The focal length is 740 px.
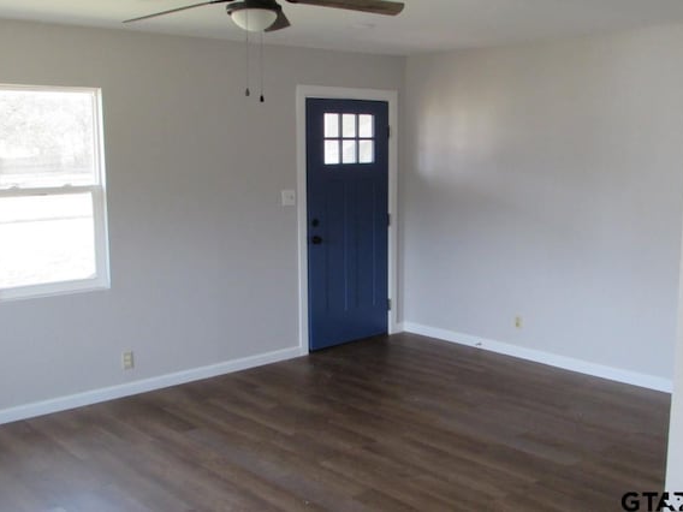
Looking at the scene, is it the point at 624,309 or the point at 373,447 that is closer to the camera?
the point at 373,447

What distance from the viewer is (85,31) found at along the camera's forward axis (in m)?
4.61

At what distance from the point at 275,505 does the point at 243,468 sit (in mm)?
468

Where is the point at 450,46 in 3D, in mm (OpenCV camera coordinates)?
(836, -1612, 5659)

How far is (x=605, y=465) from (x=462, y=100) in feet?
10.6

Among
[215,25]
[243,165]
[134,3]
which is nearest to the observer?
[134,3]

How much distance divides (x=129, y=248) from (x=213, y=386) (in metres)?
1.14

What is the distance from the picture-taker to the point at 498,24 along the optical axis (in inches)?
182

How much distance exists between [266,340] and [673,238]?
9.91 feet

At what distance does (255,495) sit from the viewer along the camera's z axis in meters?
3.56

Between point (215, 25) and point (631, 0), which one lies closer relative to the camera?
point (631, 0)

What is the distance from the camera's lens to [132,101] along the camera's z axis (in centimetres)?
485

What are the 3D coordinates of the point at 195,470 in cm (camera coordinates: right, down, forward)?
(-76, 112, 385)

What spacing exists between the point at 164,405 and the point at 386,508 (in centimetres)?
200

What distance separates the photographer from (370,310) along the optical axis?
6.46m

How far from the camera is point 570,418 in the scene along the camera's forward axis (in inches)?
178

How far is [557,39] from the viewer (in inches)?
208

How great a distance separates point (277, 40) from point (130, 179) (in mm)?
1477

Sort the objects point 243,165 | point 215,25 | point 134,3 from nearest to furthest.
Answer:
point 134,3 < point 215,25 < point 243,165

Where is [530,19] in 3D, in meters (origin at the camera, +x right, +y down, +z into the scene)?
(1.14, -1.42, 4.44)

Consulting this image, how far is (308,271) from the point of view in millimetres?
5950

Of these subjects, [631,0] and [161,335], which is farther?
[161,335]

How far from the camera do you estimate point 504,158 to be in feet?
19.0
